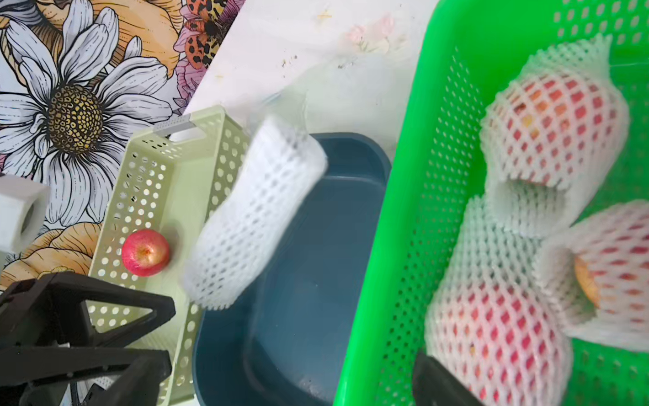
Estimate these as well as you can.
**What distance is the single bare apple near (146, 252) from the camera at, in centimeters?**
Looks like 38.7 centimeters.

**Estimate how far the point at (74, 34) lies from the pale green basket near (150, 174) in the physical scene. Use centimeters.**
roughly 21.6 centimeters

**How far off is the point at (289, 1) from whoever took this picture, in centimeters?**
Roughly 46.0 centimeters.

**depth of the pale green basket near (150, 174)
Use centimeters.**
It's 44.9 centimeters away.

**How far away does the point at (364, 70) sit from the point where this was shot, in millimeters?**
About 362 millimeters.

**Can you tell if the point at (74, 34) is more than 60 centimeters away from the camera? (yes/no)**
No

